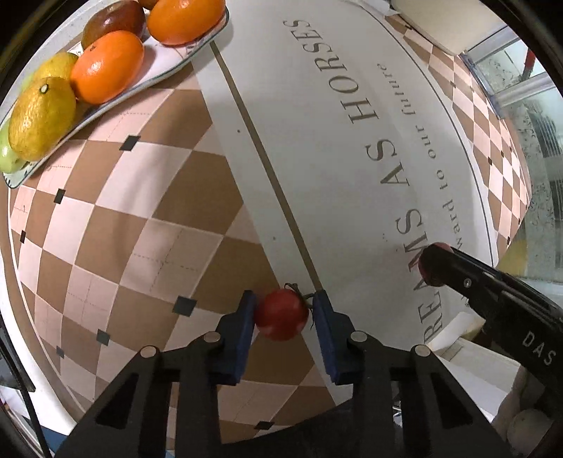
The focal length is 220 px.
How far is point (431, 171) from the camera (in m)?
0.144
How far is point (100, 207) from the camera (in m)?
0.104
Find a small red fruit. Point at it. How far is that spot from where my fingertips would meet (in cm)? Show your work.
Where the fingertips would meet: pixel (282, 295), depth ≈ 13.1 cm
Small red fruit: pixel (280, 317), depth ≈ 10.5 cm
Forward = object depth - fingertip depth = 10.5 - 13.1 = -2.6 cm
Right of the fingertips ≈ -0.1 cm
Down from the fingertips ≈ 0.5 cm
Total distance = √(forward² + right² + down²) = √((-2.6)² + (-0.1)² + 0.5²) = 2.6 cm
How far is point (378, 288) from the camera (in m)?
0.136
